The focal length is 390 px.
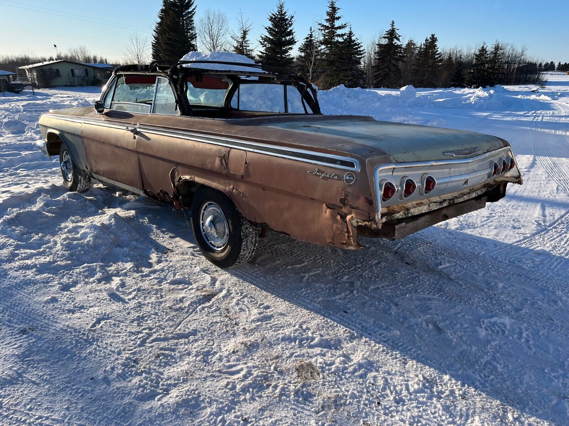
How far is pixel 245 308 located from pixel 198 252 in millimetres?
1147

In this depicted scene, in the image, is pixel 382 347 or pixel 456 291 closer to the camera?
pixel 382 347

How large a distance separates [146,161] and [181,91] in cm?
81

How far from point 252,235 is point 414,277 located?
1.53m

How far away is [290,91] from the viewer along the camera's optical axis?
15.9ft

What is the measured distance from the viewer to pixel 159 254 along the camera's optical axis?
153 inches

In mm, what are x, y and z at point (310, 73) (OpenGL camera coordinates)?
(1748, 9488, -26219)

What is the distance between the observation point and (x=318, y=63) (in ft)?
112

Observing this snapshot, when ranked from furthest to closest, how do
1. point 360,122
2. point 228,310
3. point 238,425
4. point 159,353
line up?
point 360,122, point 228,310, point 159,353, point 238,425

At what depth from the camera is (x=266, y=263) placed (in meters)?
3.77

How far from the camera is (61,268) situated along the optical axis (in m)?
3.51

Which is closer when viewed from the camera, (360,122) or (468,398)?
(468,398)

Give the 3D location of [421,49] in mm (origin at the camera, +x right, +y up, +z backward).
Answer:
(17961, 21353, -50531)

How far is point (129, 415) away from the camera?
203 centimetres

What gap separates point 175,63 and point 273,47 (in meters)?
25.6

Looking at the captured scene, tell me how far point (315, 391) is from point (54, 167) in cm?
700

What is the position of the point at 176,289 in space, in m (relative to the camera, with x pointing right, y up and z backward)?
(-0.91, -0.65, -3.27)

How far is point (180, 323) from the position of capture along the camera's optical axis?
2.82 meters

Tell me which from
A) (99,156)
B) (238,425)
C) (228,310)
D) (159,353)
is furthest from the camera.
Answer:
(99,156)

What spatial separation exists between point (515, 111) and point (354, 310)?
848 inches

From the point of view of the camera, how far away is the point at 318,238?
2703 millimetres

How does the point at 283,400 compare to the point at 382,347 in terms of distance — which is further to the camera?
the point at 382,347

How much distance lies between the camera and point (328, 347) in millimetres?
2613
